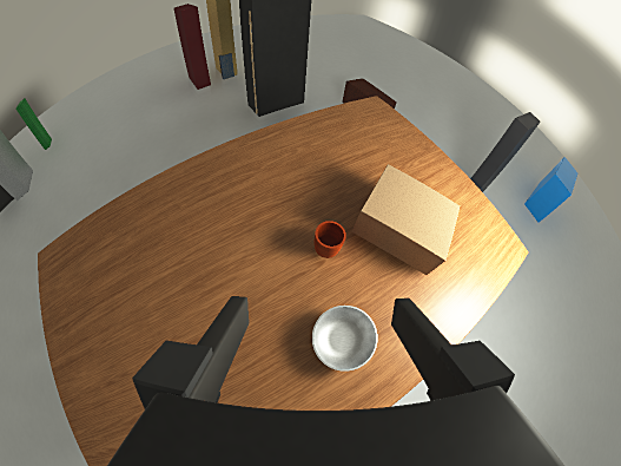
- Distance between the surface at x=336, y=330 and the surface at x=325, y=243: 18 cm
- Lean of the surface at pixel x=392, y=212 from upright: 90°
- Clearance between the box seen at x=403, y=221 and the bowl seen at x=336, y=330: 15 cm
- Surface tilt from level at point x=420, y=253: 89°
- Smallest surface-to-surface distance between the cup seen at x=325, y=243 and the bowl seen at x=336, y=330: 10 cm
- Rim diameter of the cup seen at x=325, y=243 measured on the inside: 5 cm
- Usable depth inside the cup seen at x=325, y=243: 5 cm
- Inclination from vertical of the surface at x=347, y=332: 90°
